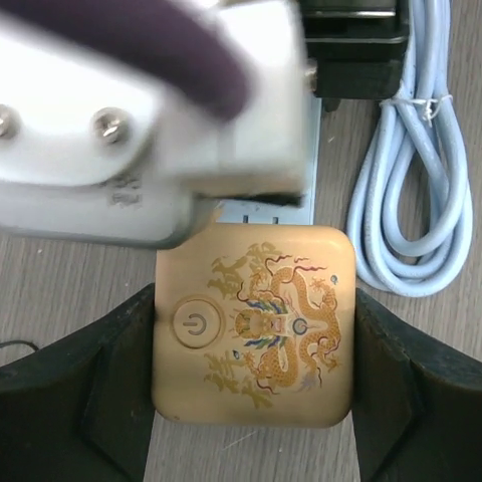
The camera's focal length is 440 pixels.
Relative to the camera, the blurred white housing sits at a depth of 0.063 m.
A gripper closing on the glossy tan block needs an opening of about 0.053 m.
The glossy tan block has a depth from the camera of 0.114 m.
